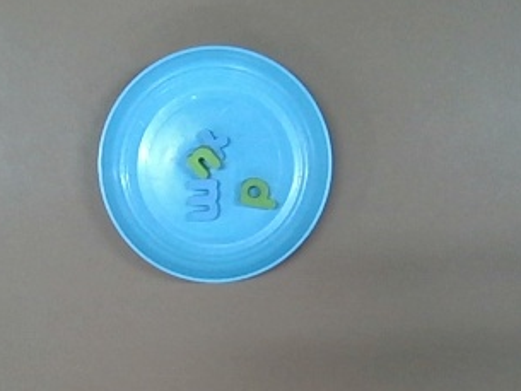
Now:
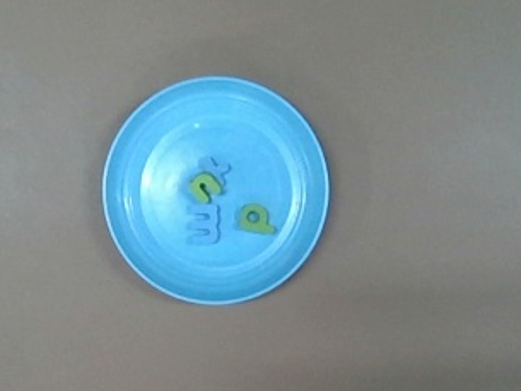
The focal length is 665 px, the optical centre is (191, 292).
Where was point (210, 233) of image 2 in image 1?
[210, 208]
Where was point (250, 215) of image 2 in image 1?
[251, 190]
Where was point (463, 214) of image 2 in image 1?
[470, 186]
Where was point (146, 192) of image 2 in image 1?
[143, 167]
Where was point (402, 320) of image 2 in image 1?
[407, 295]
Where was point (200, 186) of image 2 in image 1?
[199, 161]
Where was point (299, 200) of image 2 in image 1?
[302, 173]
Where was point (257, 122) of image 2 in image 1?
[257, 92]
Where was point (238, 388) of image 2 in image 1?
[240, 367]
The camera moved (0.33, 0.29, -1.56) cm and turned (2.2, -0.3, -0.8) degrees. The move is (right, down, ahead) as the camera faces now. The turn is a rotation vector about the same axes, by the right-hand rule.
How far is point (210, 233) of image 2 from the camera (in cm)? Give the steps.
Same point in image 1: (210, 208)
Lens distortion: small
Without the rotation = (210, 208) rotated by (-2.2, 0.3, 0.8) degrees = (214, 234)
Disparity in x = 214 − 210 = 4 px, too small to triangulate
Depth ≈ 60.7 cm
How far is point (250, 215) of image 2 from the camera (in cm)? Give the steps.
Same point in image 1: (251, 190)
Lens distortion: small
Without the rotation = (251, 190) rotated by (-2.2, 0.3, 0.8) degrees = (255, 217)
Disparity in x = 255 − 250 = 5 px, too small to triangulate
Depth ≈ 60.3 cm
